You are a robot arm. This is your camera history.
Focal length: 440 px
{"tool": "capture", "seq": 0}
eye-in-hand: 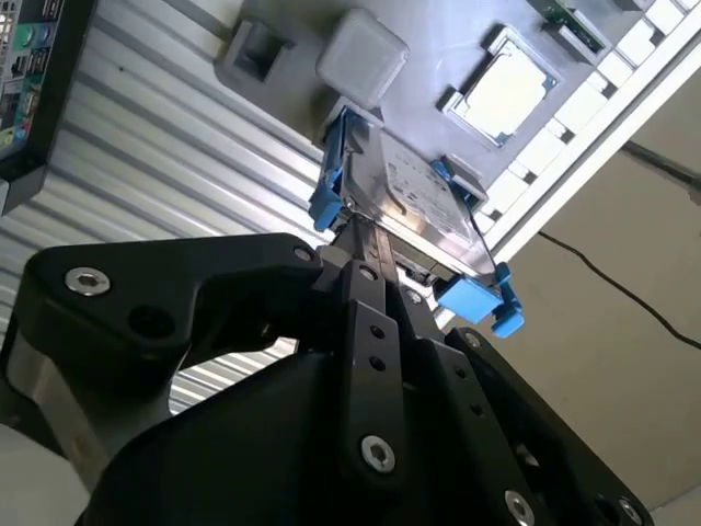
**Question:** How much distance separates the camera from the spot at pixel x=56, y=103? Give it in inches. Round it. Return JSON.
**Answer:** {"result_in": 12}

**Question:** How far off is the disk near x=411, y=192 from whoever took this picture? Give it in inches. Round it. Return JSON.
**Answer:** {"result_in": 9}

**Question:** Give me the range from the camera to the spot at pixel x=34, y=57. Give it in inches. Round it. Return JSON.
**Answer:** {"result_in": 10}

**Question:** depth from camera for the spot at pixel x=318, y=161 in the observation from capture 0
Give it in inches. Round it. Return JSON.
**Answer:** {"result_in": 13}

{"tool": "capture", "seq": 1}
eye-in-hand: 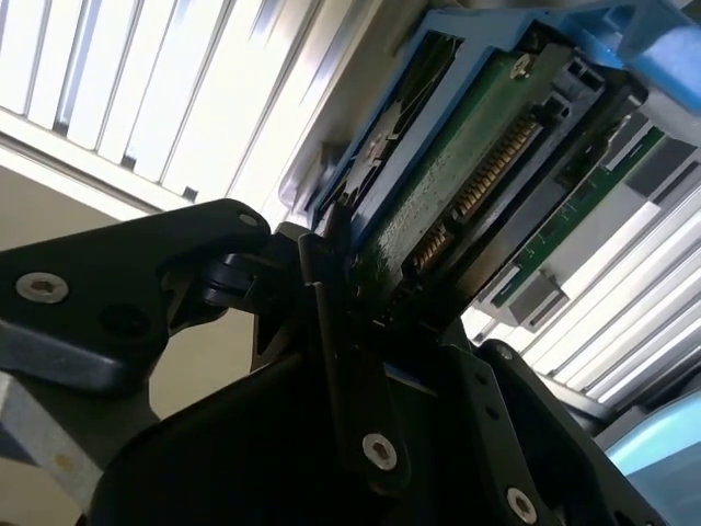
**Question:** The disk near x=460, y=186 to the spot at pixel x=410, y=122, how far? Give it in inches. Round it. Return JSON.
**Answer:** {"result_in": 2}

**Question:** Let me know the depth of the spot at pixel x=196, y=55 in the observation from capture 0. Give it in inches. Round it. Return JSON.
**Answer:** {"result_in": 12}

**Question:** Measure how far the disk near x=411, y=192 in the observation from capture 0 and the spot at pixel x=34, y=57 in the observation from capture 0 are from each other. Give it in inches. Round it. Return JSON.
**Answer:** {"result_in": 10}

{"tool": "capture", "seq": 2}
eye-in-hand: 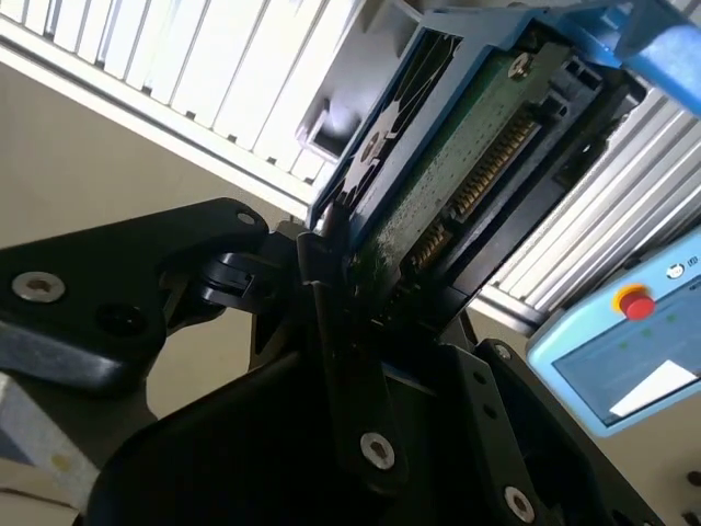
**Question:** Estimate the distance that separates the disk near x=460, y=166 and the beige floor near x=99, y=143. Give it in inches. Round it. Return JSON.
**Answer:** {"result_in": 54}

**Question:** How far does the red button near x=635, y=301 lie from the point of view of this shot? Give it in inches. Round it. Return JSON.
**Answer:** {"result_in": 17}

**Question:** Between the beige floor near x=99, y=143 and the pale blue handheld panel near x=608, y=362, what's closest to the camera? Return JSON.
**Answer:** {"result": "pale blue handheld panel"}

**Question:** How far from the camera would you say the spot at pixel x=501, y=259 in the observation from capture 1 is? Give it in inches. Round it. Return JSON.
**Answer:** {"result_in": 4}

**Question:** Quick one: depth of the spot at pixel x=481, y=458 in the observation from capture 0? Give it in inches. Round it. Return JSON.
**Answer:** {"result_in": 3}

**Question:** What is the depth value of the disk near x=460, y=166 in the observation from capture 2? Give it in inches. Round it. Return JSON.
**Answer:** {"result_in": 4}

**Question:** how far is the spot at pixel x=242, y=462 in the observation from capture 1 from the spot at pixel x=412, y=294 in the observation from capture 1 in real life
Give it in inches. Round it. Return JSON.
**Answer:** {"result_in": 2}

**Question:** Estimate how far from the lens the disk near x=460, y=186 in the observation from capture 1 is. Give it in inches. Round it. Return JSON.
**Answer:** {"result_in": 4}

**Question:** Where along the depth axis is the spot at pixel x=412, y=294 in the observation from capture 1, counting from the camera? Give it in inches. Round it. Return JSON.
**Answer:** {"result_in": 4}

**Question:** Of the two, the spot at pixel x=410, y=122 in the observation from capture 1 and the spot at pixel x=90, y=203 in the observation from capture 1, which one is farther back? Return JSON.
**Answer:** {"result": "spot at pixel x=90, y=203 in the observation from capture 1"}

